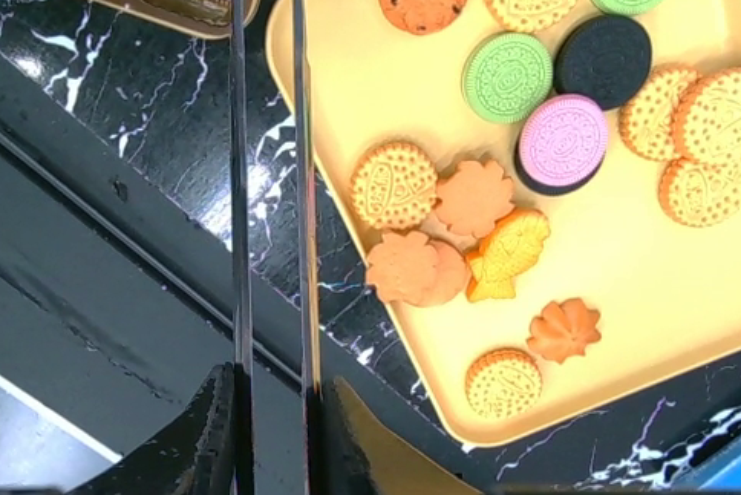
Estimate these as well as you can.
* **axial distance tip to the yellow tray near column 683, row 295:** 159 millimeters
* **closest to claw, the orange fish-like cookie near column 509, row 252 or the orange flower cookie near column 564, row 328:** The orange fish-like cookie
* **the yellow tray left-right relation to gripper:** Right
